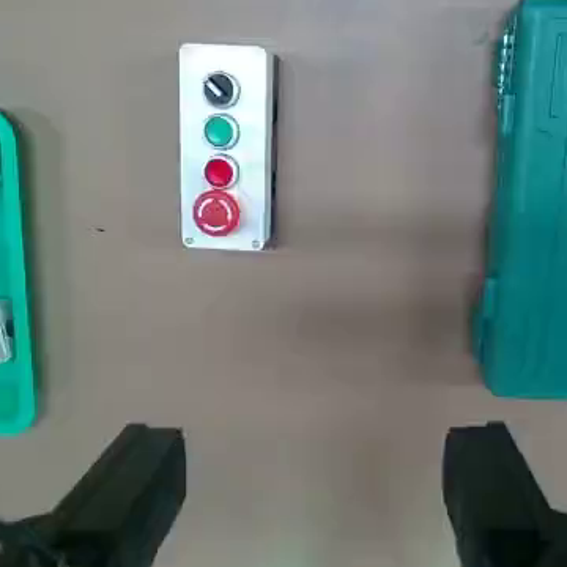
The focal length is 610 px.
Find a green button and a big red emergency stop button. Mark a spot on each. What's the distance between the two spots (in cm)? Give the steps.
Green button: at (221, 128), depth ≈ 49.3 cm
Big red emergency stop button: at (214, 210), depth ≈ 49.8 cm
Offset in the image plane ≈ 6.6 cm
Depth offset = 49.8 - 49.3 = 0.5 cm
Distance = √(offset in the image plane² + depth offset²) = √(6.6² + 0.5²) = 6.6 cm
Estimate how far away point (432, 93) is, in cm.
55.3
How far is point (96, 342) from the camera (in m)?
0.626
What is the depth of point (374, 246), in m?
0.590
